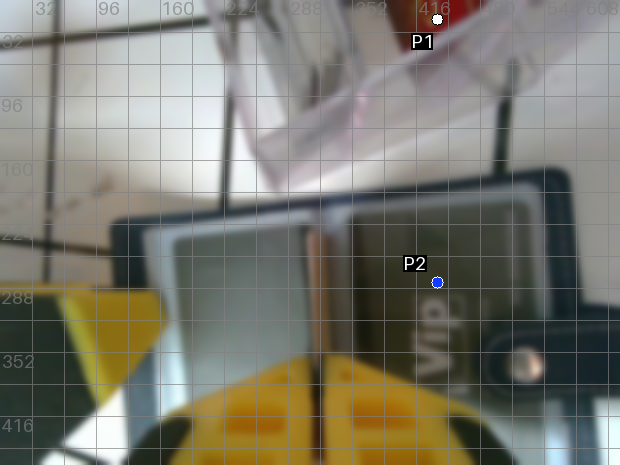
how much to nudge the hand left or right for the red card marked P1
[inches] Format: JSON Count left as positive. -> {"left_in": -1.2}
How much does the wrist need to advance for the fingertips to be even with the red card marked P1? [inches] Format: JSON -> {"value_in": 1.6}
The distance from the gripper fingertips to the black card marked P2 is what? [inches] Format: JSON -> {"value_in": 2.0}
